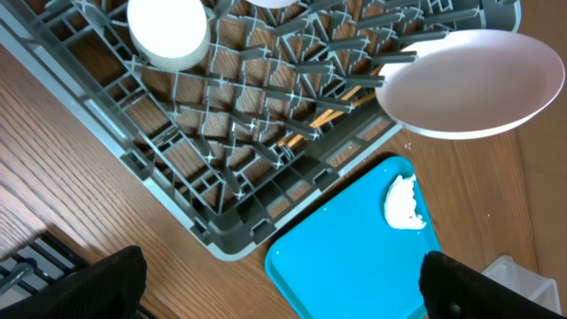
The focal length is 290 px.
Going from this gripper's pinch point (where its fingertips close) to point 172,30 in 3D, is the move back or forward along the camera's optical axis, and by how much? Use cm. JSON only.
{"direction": "forward", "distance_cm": 12.4}

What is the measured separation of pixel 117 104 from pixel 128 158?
8.7cm

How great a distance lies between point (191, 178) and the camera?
365 millimetres

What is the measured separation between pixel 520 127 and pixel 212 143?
626mm

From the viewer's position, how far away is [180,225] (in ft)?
1.27

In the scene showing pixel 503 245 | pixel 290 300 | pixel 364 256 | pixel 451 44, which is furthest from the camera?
pixel 503 245

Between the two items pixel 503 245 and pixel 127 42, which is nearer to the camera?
pixel 127 42

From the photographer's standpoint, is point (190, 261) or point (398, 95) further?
point (190, 261)

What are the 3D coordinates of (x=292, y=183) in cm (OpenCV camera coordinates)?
(1.1, 3.0, 37.0)

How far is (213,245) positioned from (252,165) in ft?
0.40

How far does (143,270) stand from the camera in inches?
3.78

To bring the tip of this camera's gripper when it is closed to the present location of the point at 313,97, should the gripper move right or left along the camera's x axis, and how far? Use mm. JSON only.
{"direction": "right", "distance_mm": 41}

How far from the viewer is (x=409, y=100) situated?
35.2 cm

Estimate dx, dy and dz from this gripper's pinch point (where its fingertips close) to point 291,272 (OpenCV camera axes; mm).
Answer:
(14, 153, 384)

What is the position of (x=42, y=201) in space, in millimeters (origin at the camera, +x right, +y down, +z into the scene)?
(-272, 46, 320)

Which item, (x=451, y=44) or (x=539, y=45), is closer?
(x=539, y=45)

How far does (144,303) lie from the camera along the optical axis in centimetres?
39.9

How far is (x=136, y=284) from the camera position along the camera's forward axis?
91 mm

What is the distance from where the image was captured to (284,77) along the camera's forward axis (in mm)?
381

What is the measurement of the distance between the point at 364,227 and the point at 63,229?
0.44 meters

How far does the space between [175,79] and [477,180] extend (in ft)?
2.01

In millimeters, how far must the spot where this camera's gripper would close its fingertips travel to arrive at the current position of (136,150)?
234

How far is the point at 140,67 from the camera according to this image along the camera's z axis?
315 millimetres

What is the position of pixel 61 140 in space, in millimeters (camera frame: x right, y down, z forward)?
(-243, -22, 311)

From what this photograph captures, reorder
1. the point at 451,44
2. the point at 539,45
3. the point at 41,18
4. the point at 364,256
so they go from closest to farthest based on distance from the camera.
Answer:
the point at 41,18
the point at 539,45
the point at 451,44
the point at 364,256

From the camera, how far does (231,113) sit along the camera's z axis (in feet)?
1.17

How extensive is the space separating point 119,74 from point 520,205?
86.2 cm
